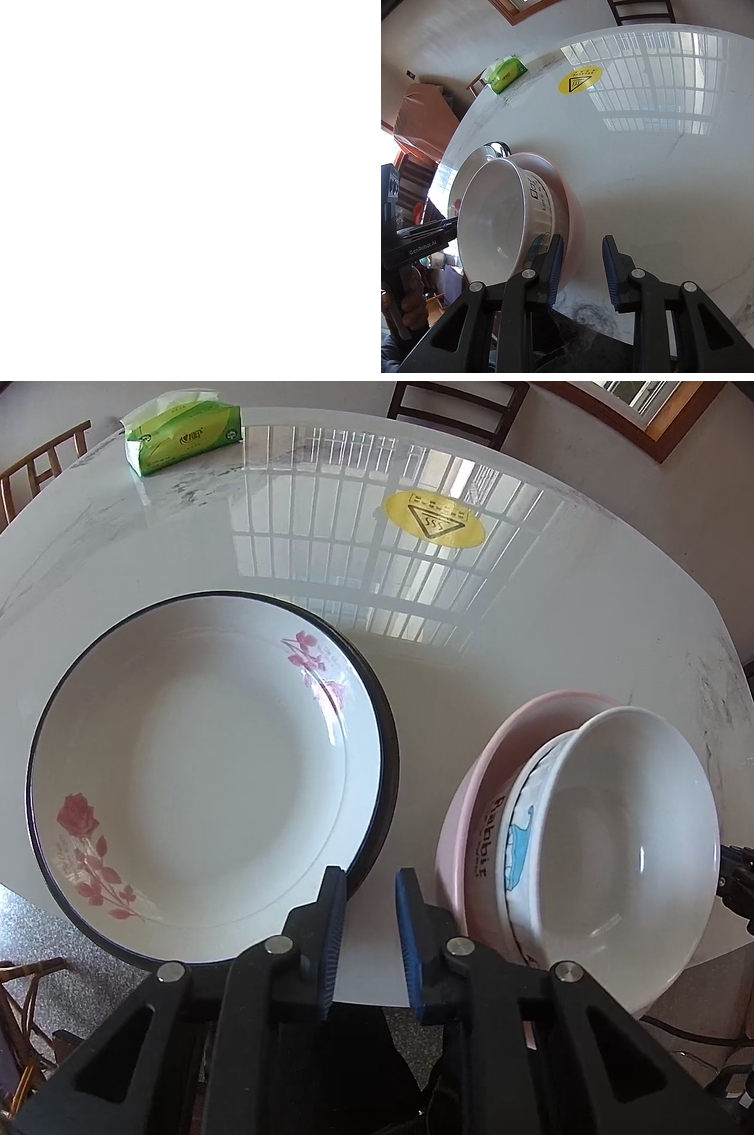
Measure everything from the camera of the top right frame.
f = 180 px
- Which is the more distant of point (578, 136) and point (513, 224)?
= point (578, 136)
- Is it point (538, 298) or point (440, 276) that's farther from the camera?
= point (440, 276)
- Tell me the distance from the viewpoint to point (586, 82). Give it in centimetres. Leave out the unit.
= 30.0
